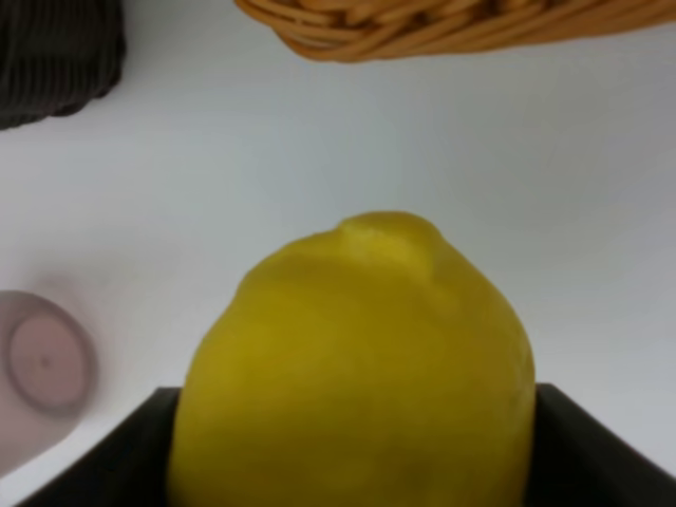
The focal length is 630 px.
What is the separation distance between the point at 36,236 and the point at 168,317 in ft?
0.21

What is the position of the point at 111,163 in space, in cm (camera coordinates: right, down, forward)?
(-8.5, -3.5, 24.2)

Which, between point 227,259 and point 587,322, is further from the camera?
point 227,259

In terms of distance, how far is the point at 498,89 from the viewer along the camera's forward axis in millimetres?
202

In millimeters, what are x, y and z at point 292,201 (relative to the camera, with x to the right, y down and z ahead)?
(-16, -20, 225)

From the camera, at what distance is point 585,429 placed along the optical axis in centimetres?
10.9

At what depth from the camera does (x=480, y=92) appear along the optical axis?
204 millimetres

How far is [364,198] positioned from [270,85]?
51mm

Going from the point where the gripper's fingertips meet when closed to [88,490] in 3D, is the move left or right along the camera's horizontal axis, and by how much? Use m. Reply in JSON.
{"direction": "left", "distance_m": 0.042}

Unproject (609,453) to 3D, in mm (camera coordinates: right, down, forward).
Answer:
(44, 32, 103)

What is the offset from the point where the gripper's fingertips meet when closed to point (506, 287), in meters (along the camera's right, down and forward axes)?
(0.051, -0.020, 0.090)

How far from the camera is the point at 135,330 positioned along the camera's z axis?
24.9cm

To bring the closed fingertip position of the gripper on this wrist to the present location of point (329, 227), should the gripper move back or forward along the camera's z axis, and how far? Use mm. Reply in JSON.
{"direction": "forward", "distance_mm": 103}

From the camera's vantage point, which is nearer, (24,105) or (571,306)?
(24,105)

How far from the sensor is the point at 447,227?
8.36 inches

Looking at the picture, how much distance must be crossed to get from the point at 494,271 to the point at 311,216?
66 millimetres

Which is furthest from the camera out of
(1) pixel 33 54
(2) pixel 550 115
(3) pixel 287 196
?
(3) pixel 287 196

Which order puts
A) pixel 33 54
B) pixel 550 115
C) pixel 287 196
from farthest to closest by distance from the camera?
pixel 287 196 → pixel 550 115 → pixel 33 54

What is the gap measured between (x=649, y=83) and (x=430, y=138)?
0.07 metres

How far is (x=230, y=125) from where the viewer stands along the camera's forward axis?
0.23 m

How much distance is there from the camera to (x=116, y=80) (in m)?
0.23

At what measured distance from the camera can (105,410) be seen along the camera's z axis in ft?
0.36

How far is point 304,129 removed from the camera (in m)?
0.22

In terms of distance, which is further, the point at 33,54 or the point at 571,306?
the point at 571,306

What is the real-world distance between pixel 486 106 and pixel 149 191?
125mm

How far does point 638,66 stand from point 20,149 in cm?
22.3

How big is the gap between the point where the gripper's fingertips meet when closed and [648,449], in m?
0.05
